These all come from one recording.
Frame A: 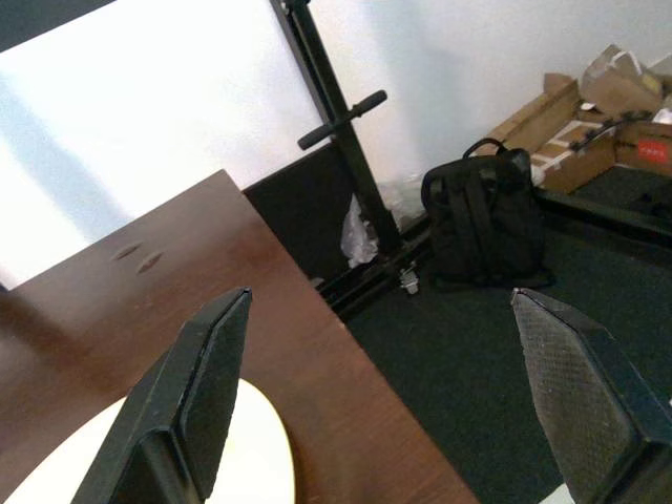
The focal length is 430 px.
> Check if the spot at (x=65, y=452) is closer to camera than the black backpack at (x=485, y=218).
Yep
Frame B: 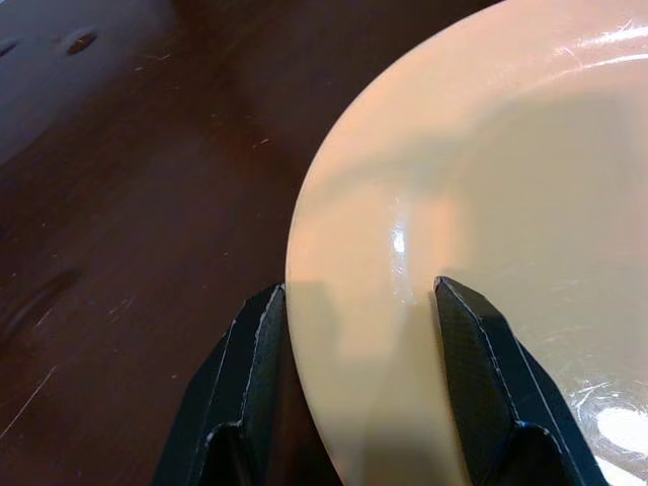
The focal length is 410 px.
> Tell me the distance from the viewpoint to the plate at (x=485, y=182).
I'd estimate 13.0 centimeters.
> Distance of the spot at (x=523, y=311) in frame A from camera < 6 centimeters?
Nope
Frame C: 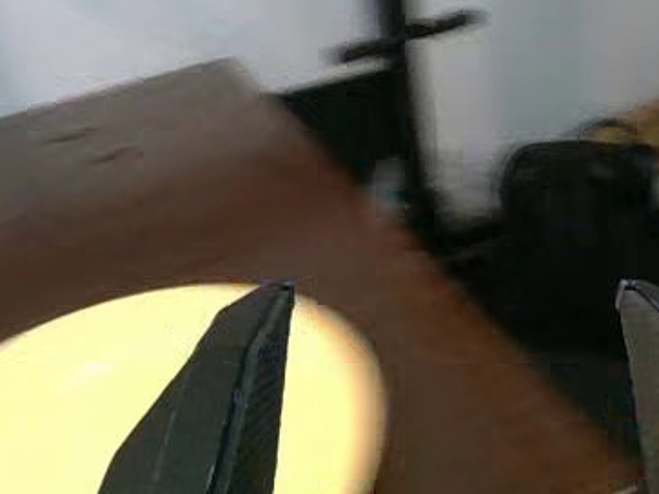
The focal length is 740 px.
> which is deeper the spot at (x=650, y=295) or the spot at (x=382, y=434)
The farther one is the spot at (x=382, y=434).
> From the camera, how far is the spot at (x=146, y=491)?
7.2 centimeters.
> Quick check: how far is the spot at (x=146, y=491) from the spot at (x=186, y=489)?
0.4 centimeters
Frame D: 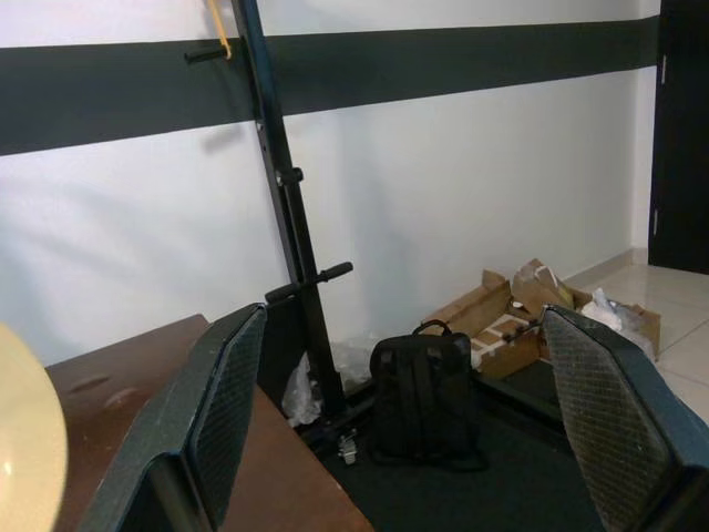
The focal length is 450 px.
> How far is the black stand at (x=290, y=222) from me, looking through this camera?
Somewhere near 101.2 centimeters.
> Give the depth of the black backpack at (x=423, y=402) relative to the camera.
Approximately 110.6 centimeters.
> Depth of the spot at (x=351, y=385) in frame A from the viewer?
It's 22.2 centimeters away.
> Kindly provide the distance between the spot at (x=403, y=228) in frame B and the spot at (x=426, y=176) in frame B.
Straight line: 2.1 centimeters.
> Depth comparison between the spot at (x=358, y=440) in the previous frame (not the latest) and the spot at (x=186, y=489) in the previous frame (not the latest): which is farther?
Looks like the spot at (x=358, y=440) in the previous frame (not the latest).
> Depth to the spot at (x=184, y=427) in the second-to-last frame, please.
Around 7.8 centimeters.
